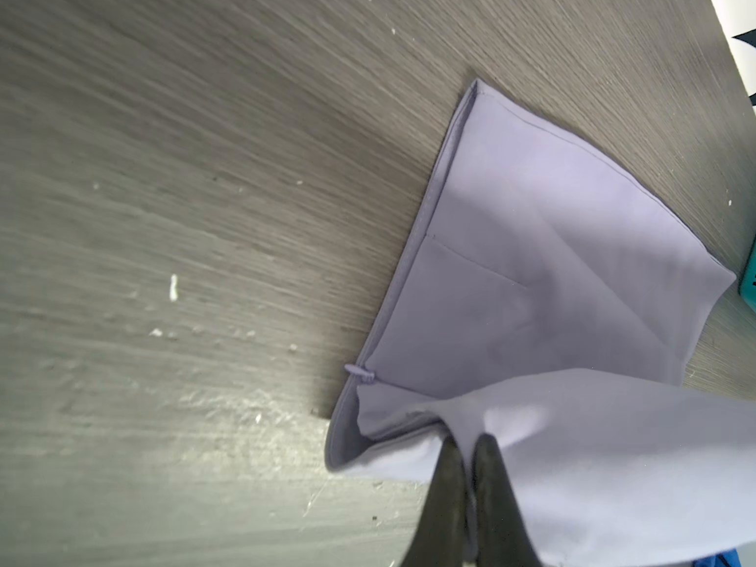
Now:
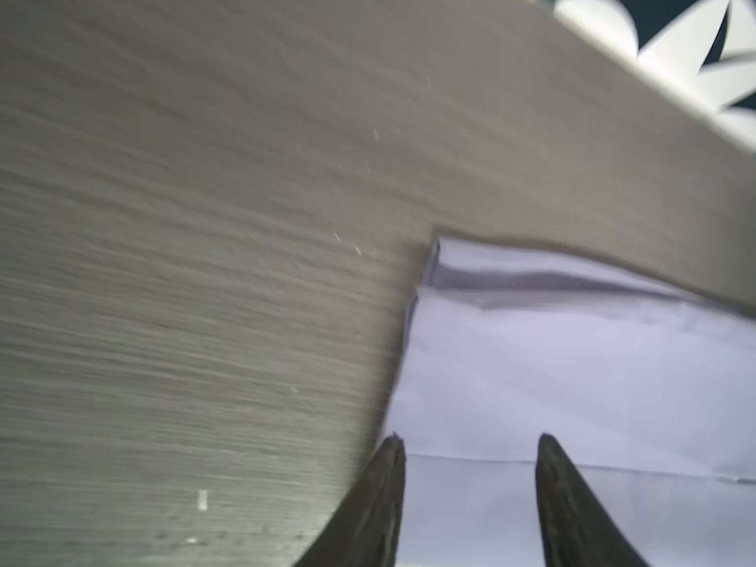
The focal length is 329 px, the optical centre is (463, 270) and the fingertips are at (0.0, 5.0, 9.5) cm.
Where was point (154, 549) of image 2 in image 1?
[103, 333]
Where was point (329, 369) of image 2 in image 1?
[344, 171]
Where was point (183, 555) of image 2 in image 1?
[145, 348]
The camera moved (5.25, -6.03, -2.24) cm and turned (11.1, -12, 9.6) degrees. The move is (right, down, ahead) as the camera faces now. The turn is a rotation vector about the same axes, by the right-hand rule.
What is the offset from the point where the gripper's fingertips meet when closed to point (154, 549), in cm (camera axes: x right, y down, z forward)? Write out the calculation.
In image 1: (103, 333)
Lens distortion: small, but non-square pixels can throw off triangulation
Estimated depth ≈ 16.1 cm
Right of the camera ≈ -15.1 cm
Down from the camera ≈ 12.8 cm
From the fingertips = (right, down, depth) - fingertips = (-15.1, 12.8, 16.1) - (0.0, 5.0, 9.5) = (-15.1, 7.8, 6.6) cm
Between the fingers? no
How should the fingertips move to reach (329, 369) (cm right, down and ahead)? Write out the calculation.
In image 1: (344, 171)
Lens distortion: small, but non-square pixels can throw off triangulation
Estimated depth ≈ 19.5 cm
Right of the camera ≈ -7.9 cm
Down from the camera ≈ 5.5 cm
From the fingertips = (right, down, depth) - fingertips = (-7.9, 5.5, 19.5) - (0.0, 5.0, 9.5) = (-7.9, 0.5, 10.0) cm
Between the fingers? no
